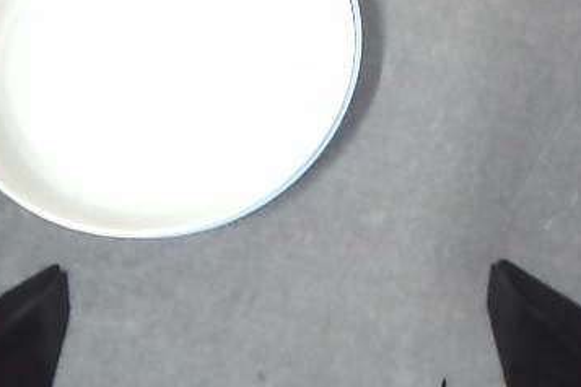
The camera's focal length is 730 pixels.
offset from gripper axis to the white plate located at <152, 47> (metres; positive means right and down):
-0.068, 0.038
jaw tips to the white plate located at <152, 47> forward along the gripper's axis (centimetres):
27.4
